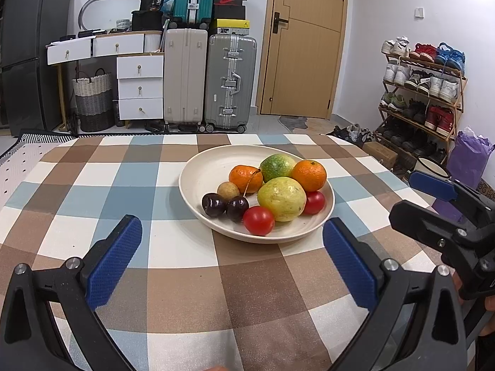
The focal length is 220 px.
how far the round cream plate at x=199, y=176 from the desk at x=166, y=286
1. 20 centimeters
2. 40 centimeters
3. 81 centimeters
1
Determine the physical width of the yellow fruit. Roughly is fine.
6 centimeters
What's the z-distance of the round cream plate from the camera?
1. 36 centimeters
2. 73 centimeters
1
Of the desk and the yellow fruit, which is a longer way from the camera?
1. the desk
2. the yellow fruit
2
